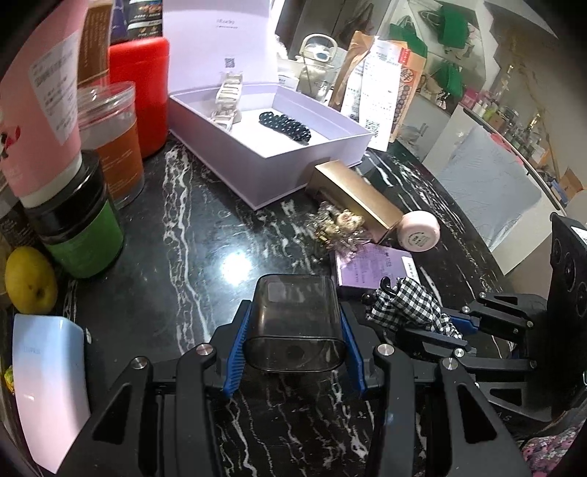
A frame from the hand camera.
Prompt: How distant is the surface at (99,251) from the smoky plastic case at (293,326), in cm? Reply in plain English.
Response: It comes to 14.9 centimeters.

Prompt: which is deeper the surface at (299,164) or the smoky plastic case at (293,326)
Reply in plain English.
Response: It would be the surface at (299,164).

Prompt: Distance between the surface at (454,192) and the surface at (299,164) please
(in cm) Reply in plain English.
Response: ~87.9 centimeters

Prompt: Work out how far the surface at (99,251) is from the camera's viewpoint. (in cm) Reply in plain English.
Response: Roughly 12.1 centimeters.

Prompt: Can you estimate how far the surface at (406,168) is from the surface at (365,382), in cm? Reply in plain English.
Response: About 44.1 centimeters apart.

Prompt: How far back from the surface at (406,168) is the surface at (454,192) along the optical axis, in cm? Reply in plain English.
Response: 35.9 centimeters, approximately.

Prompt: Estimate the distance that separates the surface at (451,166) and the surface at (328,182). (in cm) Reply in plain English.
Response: About 89.7 centimeters, straight-line.

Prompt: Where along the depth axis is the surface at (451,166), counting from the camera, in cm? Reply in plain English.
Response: Somewhere near 75.8 centimeters.

